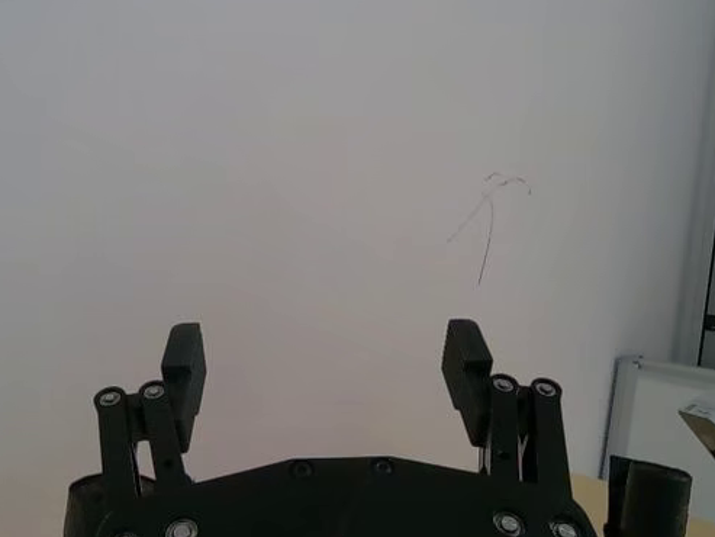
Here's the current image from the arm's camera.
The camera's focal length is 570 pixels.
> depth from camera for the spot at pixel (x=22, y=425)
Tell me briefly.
0.372 m.
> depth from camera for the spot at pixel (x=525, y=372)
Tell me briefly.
0.813 m.
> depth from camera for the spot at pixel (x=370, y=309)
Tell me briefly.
0.599 m.
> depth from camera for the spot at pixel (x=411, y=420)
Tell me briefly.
0.652 m.
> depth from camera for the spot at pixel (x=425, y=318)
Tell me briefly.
0.659 m.
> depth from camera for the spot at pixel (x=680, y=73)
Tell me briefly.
1.041 m.
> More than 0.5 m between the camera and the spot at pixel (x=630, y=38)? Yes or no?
Yes.
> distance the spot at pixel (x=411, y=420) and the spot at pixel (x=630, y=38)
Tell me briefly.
~0.693 m
